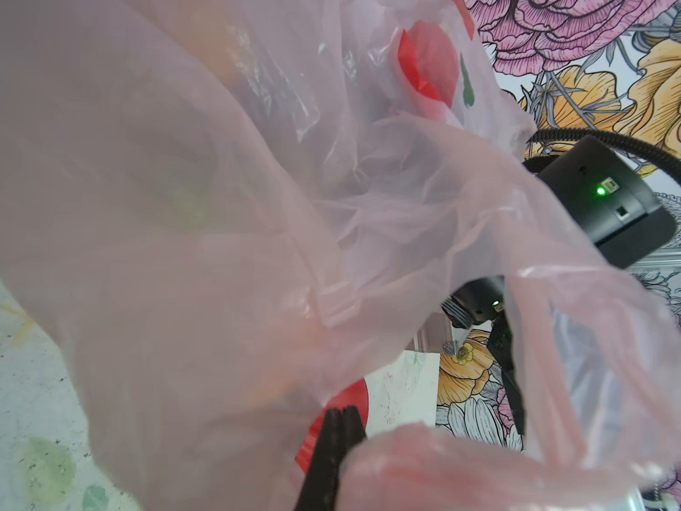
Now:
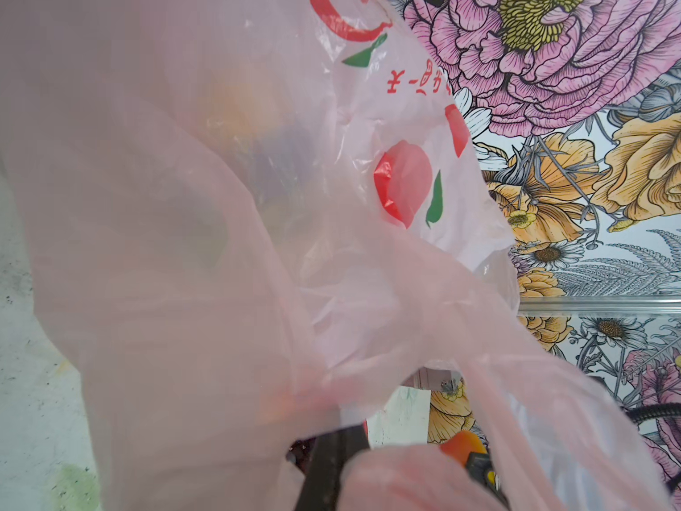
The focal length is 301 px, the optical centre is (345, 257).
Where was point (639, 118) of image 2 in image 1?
[670, 38]
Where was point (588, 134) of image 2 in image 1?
[609, 64]
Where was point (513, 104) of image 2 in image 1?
[521, 35]
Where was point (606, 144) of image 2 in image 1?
[630, 75]
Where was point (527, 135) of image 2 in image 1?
[538, 72]
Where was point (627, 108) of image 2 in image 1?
[656, 28]
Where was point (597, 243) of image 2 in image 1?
hidden
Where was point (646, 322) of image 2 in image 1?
[670, 276]
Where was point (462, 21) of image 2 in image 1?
out of view
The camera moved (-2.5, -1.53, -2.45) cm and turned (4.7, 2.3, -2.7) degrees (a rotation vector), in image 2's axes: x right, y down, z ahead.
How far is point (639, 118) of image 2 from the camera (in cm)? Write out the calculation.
Match in image 1: (670, 38)
Lens distortion: small, but non-square pixels can throw off triangulation
Depth ≈ 44.3 cm
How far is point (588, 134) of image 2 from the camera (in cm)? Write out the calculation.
Match in image 1: (609, 64)
Lens distortion: small, but non-square pixels can throw off triangulation
Depth ≈ 47.7 cm
